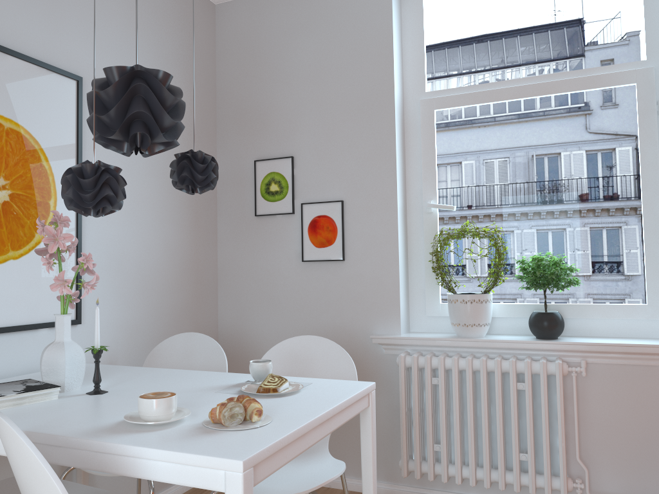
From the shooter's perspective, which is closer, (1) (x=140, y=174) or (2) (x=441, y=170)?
(1) (x=140, y=174)

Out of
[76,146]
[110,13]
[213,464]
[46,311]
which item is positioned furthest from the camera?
[110,13]

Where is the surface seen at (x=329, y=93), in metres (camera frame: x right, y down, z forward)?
(0.09, -0.80, 3.12)

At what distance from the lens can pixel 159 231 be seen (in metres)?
2.89

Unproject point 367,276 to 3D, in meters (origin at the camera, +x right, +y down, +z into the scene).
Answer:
(0.29, 0.19, 2.98)

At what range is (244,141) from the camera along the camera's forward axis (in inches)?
131

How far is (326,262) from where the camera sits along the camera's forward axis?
308 centimetres

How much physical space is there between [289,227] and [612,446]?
187 centimetres

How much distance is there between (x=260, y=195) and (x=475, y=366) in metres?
1.48

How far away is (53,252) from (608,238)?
2.38m

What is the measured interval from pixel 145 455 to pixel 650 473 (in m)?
2.24

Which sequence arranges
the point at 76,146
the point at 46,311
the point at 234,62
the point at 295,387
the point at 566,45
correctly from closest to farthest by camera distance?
the point at 295,387 → the point at 46,311 → the point at 76,146 → the point at 566,45 → the point at 234,62

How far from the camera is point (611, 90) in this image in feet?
8.87

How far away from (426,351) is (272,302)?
899 mm

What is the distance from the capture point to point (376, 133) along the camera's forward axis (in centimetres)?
300

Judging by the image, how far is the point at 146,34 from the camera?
9.39ft

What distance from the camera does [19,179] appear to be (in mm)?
2150

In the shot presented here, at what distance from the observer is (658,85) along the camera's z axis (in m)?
2.64

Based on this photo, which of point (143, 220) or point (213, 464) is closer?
point (213, 464)

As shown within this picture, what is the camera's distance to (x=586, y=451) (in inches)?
99.6

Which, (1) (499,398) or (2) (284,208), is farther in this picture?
(2) (284,208)

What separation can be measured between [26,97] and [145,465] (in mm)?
1608

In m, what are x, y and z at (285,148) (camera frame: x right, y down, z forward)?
(-0.15, -0.52, 3.21)
